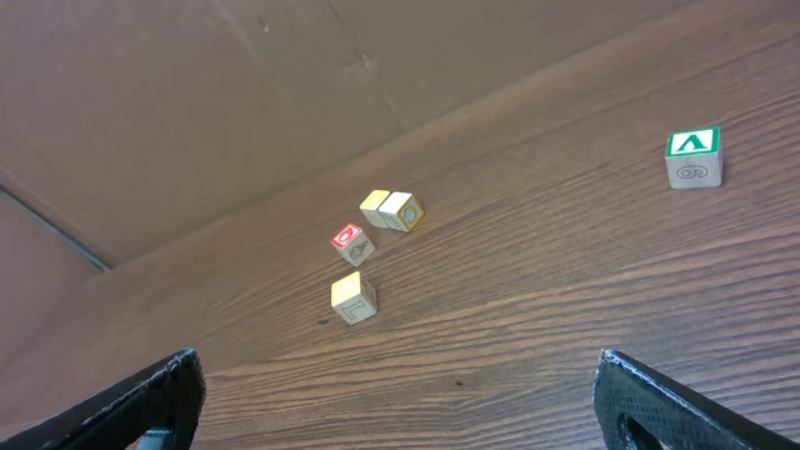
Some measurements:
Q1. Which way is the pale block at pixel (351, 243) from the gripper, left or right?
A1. left

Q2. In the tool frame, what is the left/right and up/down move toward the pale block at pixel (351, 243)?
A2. left 0.048 m and down 0.123 m

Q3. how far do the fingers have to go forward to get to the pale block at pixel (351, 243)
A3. approx. 0.303 m

